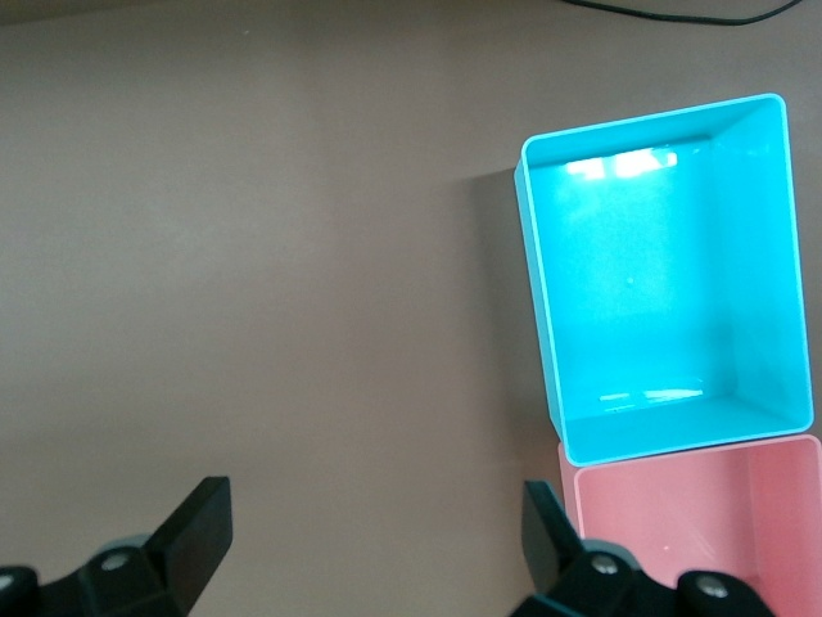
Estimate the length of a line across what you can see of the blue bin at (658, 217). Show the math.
Physical span ≈ 33.1 cm
Edge pixels: (646, 116), (695, 446)
Apparent span = √((695 - 646)² + (446 - 116)²) = 334 px
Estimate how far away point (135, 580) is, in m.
0.101
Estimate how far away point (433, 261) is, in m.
0.578
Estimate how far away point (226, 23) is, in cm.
55.6
